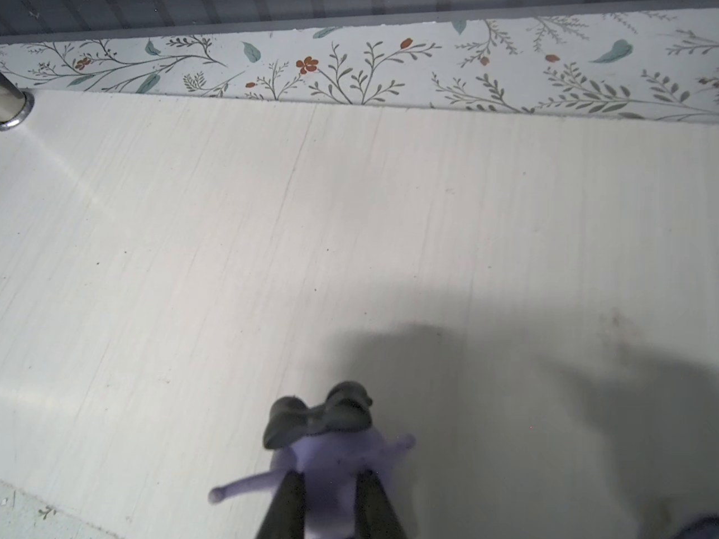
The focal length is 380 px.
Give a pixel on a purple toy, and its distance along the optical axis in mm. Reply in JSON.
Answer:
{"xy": [337, 451], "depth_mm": 92}

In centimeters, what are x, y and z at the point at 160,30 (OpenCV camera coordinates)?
(-19.5, -21.8, 35.7)

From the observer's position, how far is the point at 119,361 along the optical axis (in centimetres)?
15.5

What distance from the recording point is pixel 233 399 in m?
0.143

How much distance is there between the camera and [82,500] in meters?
0.135

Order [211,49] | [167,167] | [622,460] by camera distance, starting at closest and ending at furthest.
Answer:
[622,460] < [167,167] < [211,49]

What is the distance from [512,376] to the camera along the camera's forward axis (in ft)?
0.440

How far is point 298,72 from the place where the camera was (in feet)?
0.996

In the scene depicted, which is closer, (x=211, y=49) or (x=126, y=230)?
(x=126, y=230)

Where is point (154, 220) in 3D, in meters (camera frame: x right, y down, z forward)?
(-0.104, -0.023, 0.183)

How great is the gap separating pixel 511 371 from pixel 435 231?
5.8 centimetres

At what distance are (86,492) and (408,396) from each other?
129 mm

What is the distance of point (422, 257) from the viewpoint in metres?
0.156

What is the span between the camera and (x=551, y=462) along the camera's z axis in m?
0.122

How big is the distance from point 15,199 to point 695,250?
1.067 ft

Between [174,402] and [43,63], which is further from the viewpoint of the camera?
[43,63]

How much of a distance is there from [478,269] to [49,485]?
0.615ft

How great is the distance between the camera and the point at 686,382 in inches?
5.01
